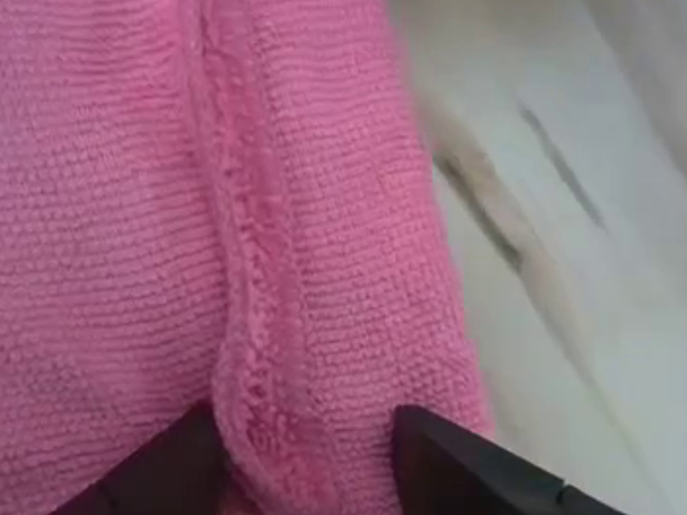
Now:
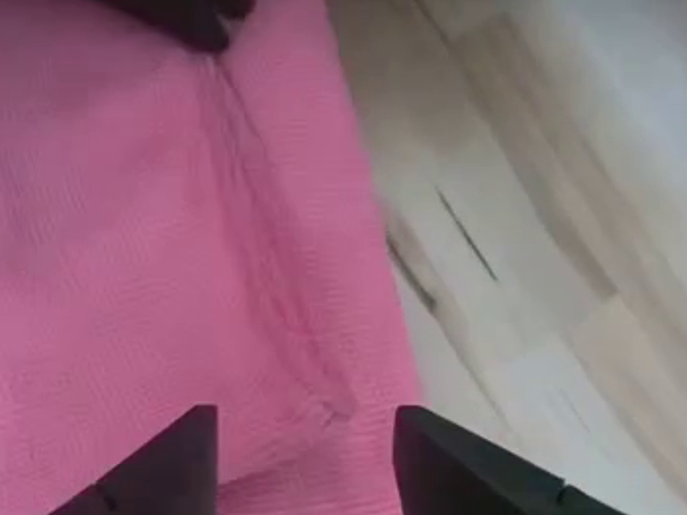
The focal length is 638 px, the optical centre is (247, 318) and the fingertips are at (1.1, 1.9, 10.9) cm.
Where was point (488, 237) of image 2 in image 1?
[592, 169]
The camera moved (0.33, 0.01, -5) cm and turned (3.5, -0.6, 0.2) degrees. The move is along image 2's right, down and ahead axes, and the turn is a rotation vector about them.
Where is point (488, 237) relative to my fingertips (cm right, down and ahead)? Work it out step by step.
Same point in image 1: (592, 169)
Lens distortion: small
With the camera's turn undone = (592, 169) rotated by (-3.5, 0.6, -0.2) degrees = (596, 208)
Disparity in x = 596 - 488 = 108 px
Pixels from centre = 596 - 247 = 349 px
Depth = (focal length * move right - pixels from centre * move ahead) / disparity = (638 * 0.33 - 349 * (-5)) / 108 = (210.54 - (-1745)) / 108 = 1955.54 / 108 = 18.1 cm
Right of the camera = (x - centre x) * depth / focal length = (488 - 247) * 18.1 / 638 = 6.8 cm
Down from the camera = (y - centre y) * depth / focal length = (237 - 318) * 18.1 / 638 = -2.3 cm
From the fingertips = (right, down, depth) - fingertips = (6.8, -2.3, 18.1) - (1.1, 1.9, 10.9) = (5.7, -4.2, 7.2) cm
Between the fingers? no
